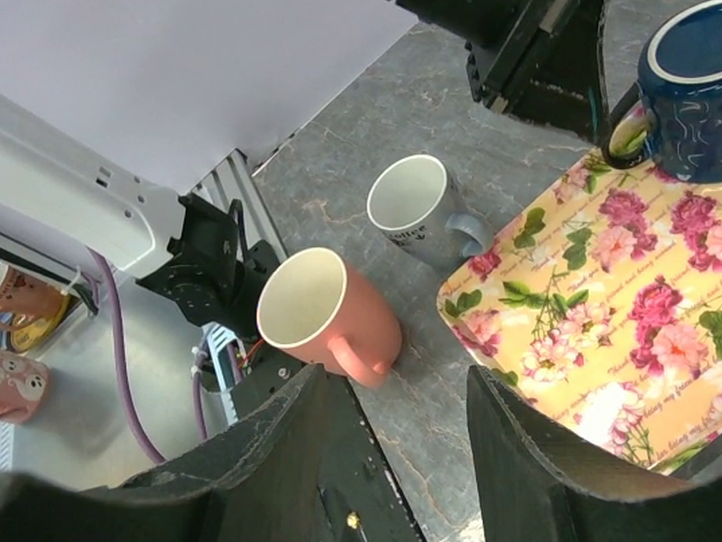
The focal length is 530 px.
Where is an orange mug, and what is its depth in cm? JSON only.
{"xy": [350, 331], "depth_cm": 37.0}
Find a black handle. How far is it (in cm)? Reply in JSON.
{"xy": [628, 101], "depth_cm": 40.9}
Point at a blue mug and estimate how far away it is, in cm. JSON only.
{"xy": [718, 65], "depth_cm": 30.5}
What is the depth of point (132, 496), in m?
0.061
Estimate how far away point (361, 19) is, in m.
0.691
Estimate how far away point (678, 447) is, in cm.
30.8
